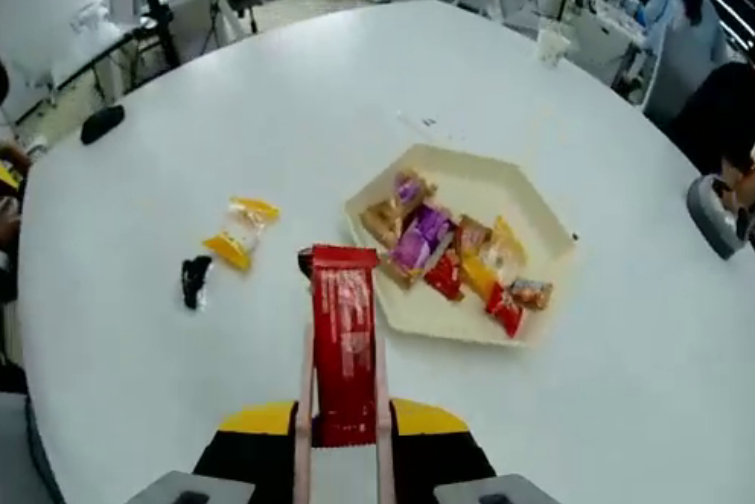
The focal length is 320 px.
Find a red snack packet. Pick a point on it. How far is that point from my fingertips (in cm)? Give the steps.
Where the fingertips would meet: pixel (371, 383), depth ≈ 12.8 cm
Red snack packet: pixel (341, 270), depth ≈ 14.2 cm
Ahead = object depth - fingertip depth = 14.2 - 12.8 = 1.4 cm
Right of the fingertips ≈ -1.3 cm
Down from the fingertips ≈ -4.7 cm
Distance = √(ahead² + right² + down²) = √(1.4² + (-1.3)² + (-4.7)²) = 5.1 cm
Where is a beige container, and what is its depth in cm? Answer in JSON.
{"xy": [483, 188], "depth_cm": 31.7}
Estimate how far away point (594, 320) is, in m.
0.240
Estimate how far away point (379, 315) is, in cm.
25.4
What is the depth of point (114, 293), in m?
0.267
